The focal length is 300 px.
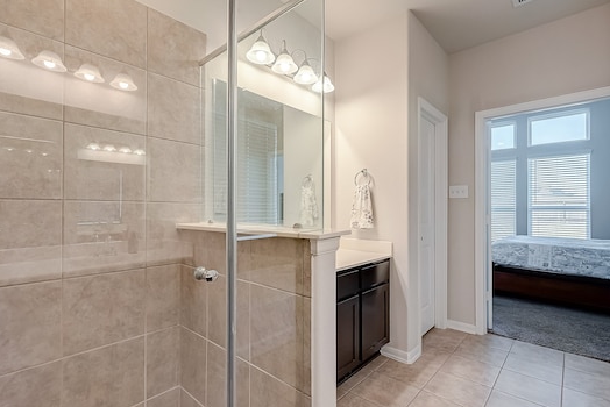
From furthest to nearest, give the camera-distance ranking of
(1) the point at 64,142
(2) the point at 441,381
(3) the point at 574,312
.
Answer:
(3) the point at 574,312, (2) the point at 441,381, (1) the point at 64,142

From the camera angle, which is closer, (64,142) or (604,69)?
(64,142)

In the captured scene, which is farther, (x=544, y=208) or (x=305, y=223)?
(x=544, y=208)

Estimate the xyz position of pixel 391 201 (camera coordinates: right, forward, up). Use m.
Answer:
(0.71, 2.51, 0.02)

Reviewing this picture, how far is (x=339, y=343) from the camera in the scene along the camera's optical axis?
1909mm

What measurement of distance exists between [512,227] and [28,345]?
676 centimetres

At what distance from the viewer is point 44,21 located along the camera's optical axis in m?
1.15

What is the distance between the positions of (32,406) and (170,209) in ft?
3.06

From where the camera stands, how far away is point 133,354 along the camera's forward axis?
1426 millimetres

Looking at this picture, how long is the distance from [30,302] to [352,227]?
7.06 feet

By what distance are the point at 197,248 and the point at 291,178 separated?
0.58m

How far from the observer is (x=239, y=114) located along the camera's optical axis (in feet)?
4.45

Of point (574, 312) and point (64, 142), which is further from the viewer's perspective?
point (574, 312)

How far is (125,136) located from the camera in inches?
54.4

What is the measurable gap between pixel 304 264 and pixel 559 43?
3.11 m

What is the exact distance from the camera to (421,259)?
9.18 ft

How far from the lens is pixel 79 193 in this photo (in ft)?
4.12

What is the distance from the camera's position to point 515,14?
2573mm

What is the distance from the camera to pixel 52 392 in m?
1.20

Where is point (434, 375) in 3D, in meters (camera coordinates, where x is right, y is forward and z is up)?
(0.93, 2.21, -1.24)

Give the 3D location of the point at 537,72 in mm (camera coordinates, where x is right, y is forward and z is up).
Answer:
(2077, 2771, 1176)

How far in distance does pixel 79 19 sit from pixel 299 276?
55.7 inches

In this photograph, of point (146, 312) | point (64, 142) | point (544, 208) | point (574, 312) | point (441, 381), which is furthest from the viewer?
point (544, 208)
